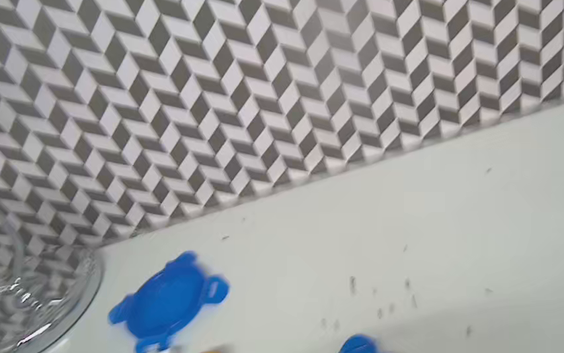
Okay, the spot at (129, 165) versus the spot at (414, 173): which one's closer to the camera?
spot at (414, 173)

In this picture, how far from the camera is the spot at (367, 94) in centimetres? Number only.
49.7

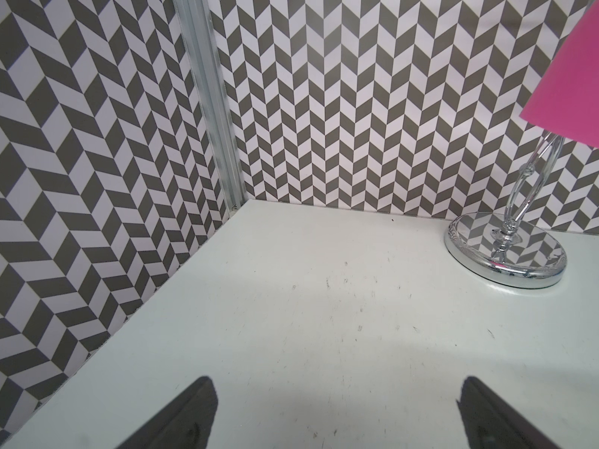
Okay, the spot at (320, 409) versus the spot at (247, 144): which one's closer to the camera?
spot at (320, 409)

In this picture, how far from the camera is the spot at (507, 31) in centimetres? Number only.
30.4

